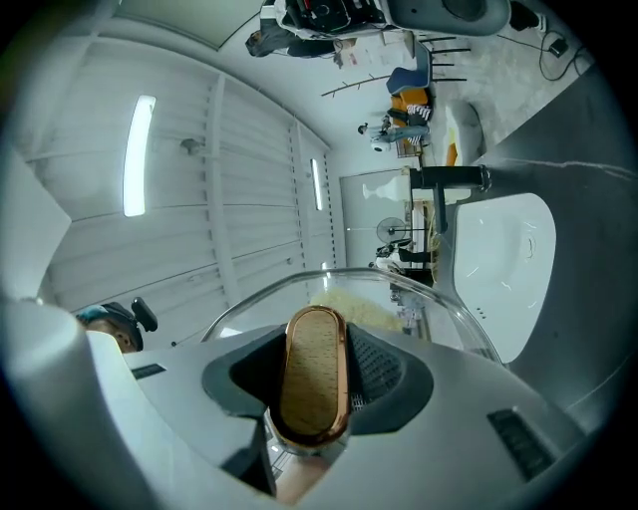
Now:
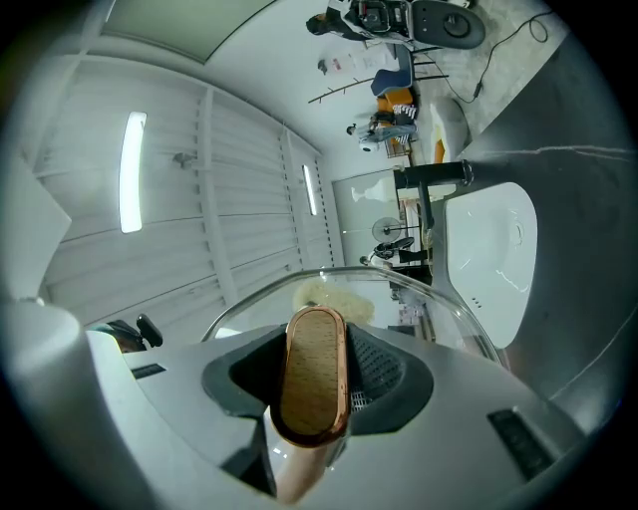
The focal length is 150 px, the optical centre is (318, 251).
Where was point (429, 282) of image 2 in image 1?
[430, 284]
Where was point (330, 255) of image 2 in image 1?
[332, 251]
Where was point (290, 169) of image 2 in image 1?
[298, 162]
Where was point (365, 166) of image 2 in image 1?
[374, 165]
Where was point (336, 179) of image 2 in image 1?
[344, 176]
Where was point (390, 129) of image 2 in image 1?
[402, 130]
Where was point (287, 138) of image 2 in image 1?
[297, 131]
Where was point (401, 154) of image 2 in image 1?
[411, 155]
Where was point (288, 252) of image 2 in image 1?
[291, 245]
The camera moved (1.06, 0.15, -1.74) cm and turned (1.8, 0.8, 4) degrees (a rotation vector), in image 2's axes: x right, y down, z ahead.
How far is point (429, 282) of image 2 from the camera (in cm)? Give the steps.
Same point in image 1: (430, 284)
Lens distortion: too large to triangulate
Depth ≈ 313.6 cm
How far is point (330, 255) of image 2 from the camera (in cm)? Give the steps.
Same point in image 1: (332, 251)
Lens distortion: small
With the camera's turn undone = (332, 251) rotated by (-1.8, -0.8, -4) degrees = (330, 255)
Disparity in x = 330 - 330 = 0 px, too small to triangulate
Depth ≈ 507.1 cm
